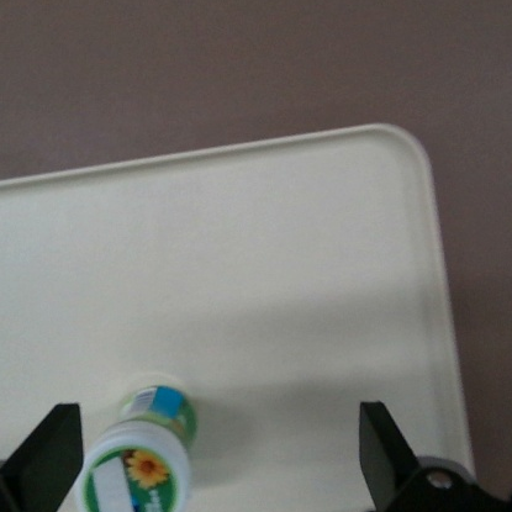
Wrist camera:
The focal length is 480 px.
alignment move for the green gum at (x=137, y=480)?
left: 4.2 cm, down: 5.9 cm
Where is the tray at (x=259, y=254) relative to my fingertips, in my own frame?
right: 1.4 cm, up: 2.5 cm, forward: 16.4 cm
